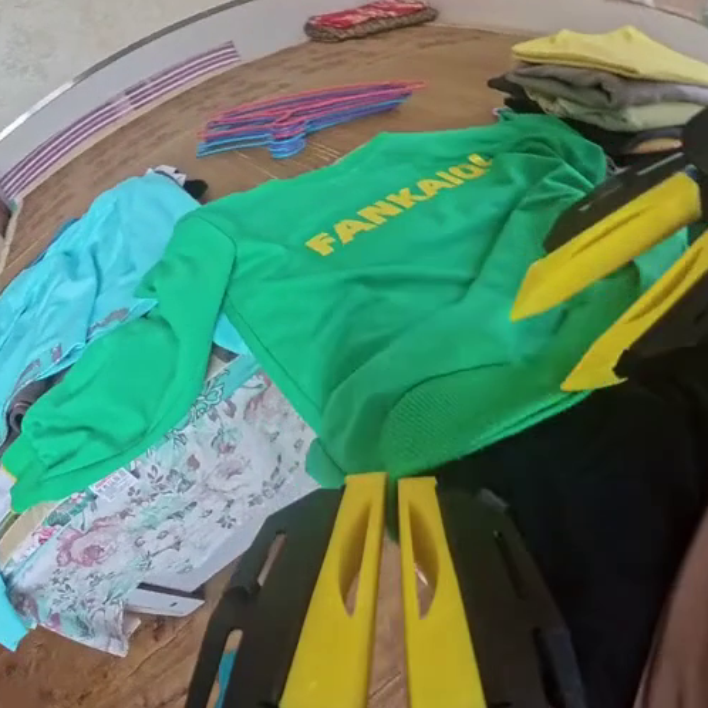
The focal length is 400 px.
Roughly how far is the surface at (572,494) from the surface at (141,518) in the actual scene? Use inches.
Approximately 22.1 in.
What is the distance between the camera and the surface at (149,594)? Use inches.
Approximately 27.1 in.
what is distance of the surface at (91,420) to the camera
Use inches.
Approximately 17.9 in.
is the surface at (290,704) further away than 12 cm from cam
Nope.
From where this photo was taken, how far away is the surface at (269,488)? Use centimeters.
Approximately 65.1 cm.
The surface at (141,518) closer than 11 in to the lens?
Nope.
